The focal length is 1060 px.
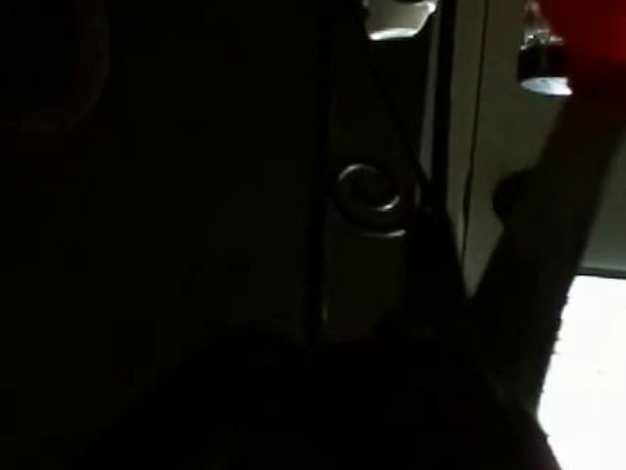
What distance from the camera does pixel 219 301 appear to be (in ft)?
4.032

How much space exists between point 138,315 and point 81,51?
0.309 m

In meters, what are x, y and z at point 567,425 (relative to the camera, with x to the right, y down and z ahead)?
(0.296, 0.221, 1.241)

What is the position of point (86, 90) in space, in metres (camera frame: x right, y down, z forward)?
(-0.257, -0.165, 1.213)

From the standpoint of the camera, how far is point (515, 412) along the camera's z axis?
10.3cm

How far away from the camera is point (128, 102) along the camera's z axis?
122.6 centimetres

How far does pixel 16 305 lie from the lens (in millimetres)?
1236

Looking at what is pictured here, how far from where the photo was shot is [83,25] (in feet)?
3.978

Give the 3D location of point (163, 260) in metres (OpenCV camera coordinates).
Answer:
(-0.171, 0.028, 1.231)

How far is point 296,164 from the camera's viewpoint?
3.990 feet

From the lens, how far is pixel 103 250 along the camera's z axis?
123.3 centimetres

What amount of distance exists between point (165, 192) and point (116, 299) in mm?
135

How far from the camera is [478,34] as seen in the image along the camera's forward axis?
1220mm

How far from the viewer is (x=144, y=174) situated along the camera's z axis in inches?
48.36

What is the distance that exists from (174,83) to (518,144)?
40.1cm
